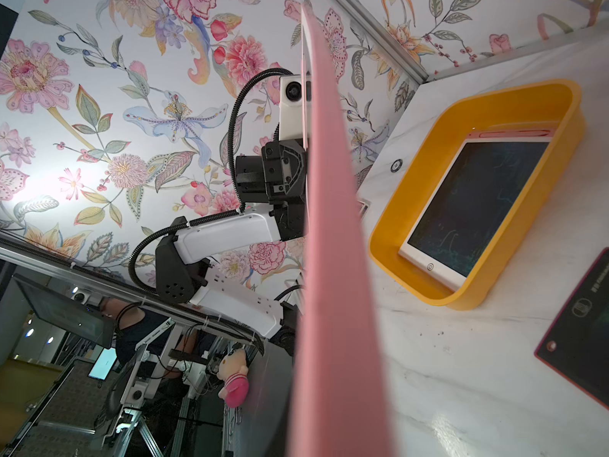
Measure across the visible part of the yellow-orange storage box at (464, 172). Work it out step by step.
Actual span ≈ 24.2 cm
Edge pixels: (420, 146), (537, 215)
Apparent span = sqrt((537 - 420)^2 + (215 - 146)^2) = 136 px
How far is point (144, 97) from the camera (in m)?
0.686
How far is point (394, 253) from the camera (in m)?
0.554
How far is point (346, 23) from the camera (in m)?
0.765
